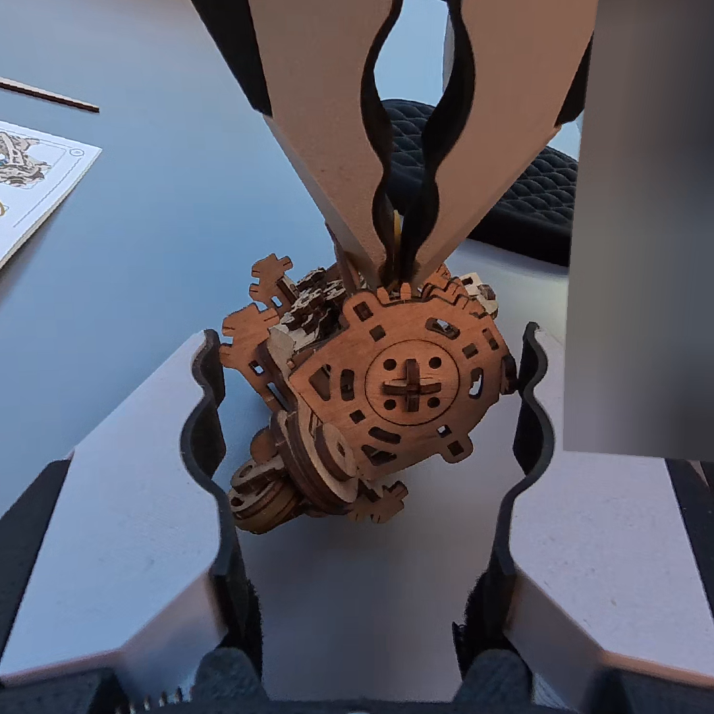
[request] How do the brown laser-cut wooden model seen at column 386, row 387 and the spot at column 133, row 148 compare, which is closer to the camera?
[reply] brown laser-cut wooden model seen at column 386, row 387
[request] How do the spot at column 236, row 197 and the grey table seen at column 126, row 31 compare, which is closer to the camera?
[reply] spot at column 236, row 197
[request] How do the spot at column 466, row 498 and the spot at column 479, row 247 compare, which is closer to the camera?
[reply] spot at column 466, row 498
